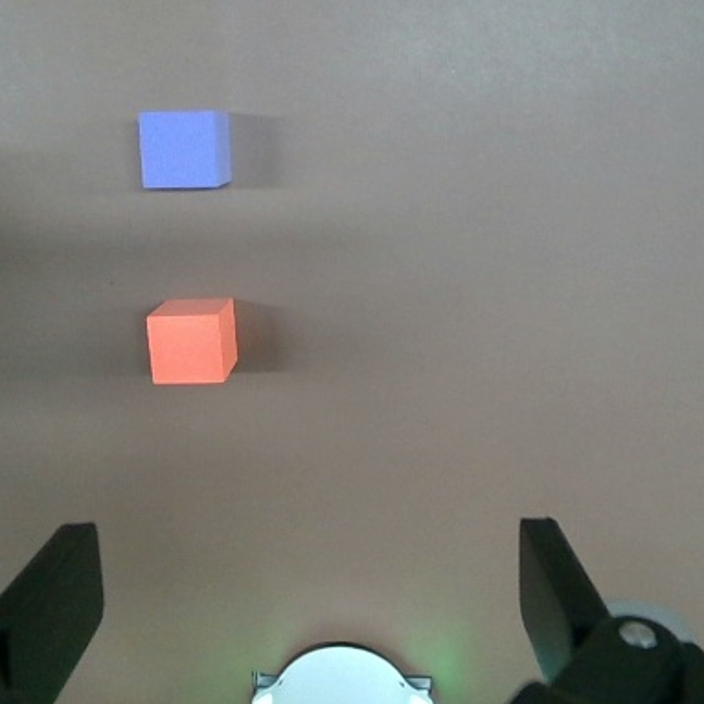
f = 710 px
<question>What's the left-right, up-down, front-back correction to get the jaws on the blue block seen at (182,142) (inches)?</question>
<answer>4.8 in to the left, then 4.6 in up, then 16.3 in forward</answer>
